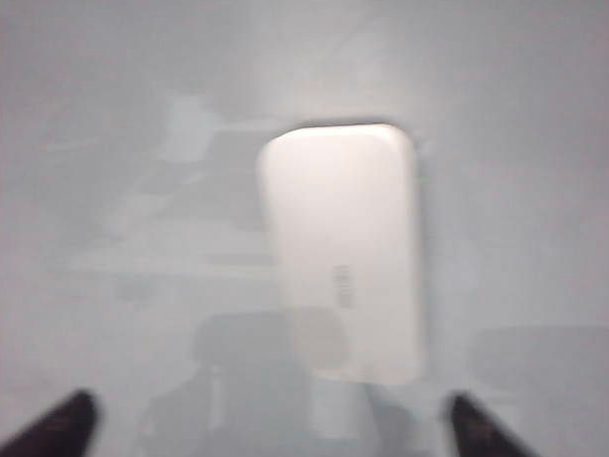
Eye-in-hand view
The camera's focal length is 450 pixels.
true distance the spot at pixel 575,22 to the spot at pixel 516,265: 10.3 cm
dist the spot at pixel 290,277 to the spot at pixel 145,17: 13.2 cm
sensor-to-spot at pixel 290,277 distance: 22.9 cm
the spot at pixel 575,22 observed depth: 16.8 cm
distance camera to the spot at pixel 320,127: 20.0 cm
